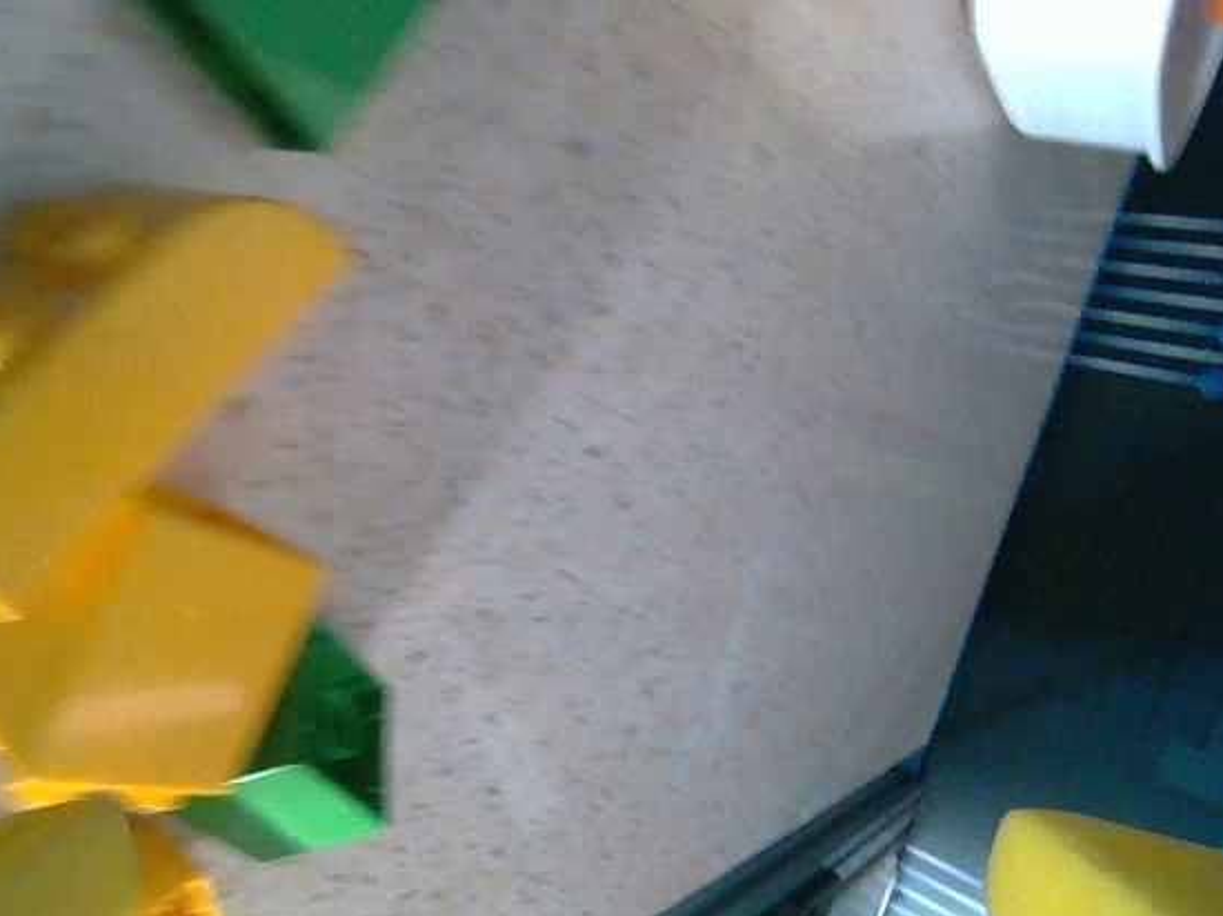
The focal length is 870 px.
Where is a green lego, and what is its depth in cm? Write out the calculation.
Location: (307, 794)
Opposite edges: (254, 856), (380, 684)
Apparent size = √((380 − 254)² + (856 − 684)²) = 213 px
Real size ≈ 3.9 cm
Distance = focal length × real size / apparent size = 870 × 3.9 / 213 = 15.9 cm
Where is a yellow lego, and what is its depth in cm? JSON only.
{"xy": [50, 379], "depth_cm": 9.4}
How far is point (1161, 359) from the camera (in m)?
0.637
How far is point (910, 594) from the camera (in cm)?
50.9
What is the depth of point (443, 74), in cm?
15.6
